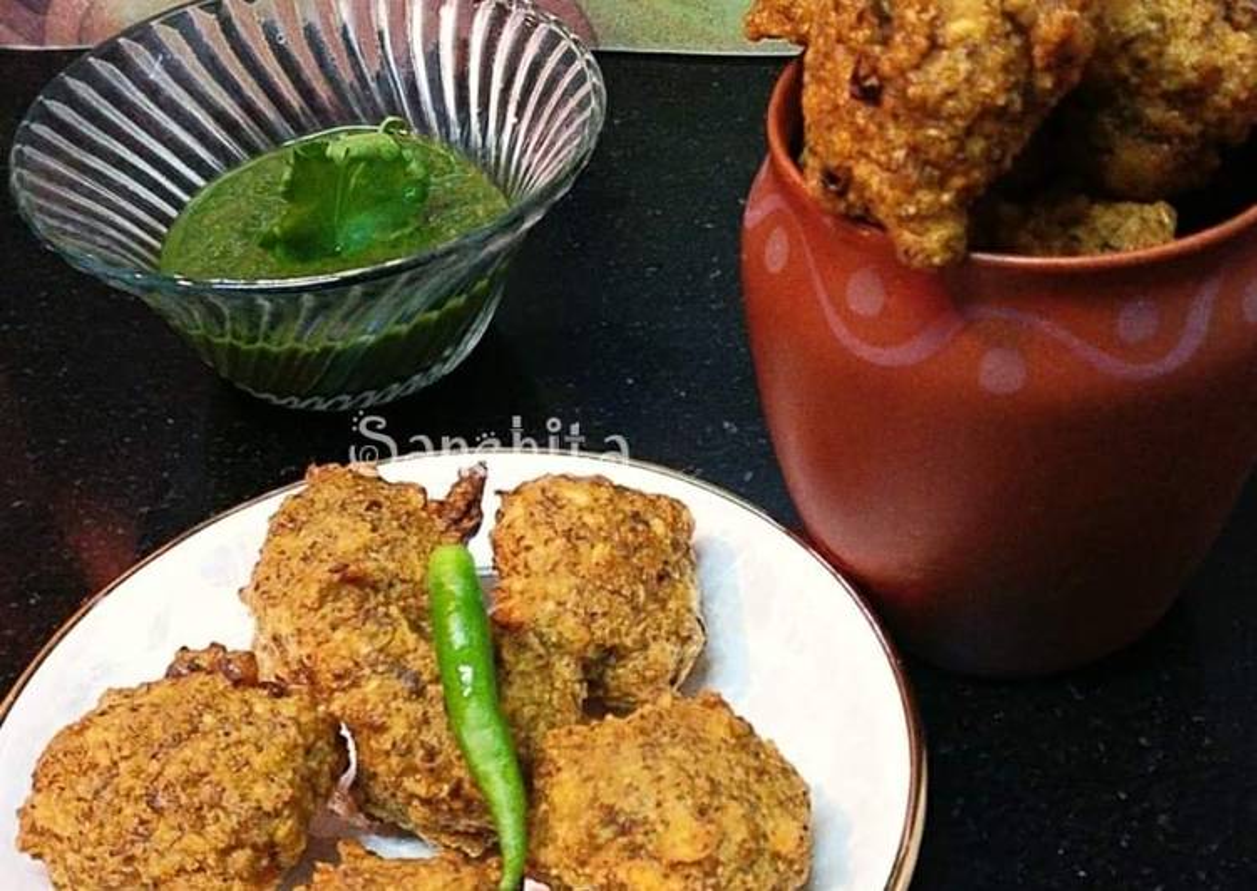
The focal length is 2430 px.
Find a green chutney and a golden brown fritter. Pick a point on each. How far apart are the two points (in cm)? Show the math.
Green chutney: pixel (273, 198), depth ≈ 48.7 cm
Golden brown fritter: pixel (372, 637), depth ≈ 36.9 cm
Gap in the image plane ≈ 8.5 cm
Depth gap = 48.7 - 36.9 = 11.8 cm
Total distance = √(gap in the image plane² + depth gap²) = √(8.5² + 11.8²) = 14.5 cm
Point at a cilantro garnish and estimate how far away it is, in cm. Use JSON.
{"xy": [348, 195], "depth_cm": 45.6}
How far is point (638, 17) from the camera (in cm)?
55.5
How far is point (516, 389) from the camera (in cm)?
47.0
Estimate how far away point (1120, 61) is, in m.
0.34
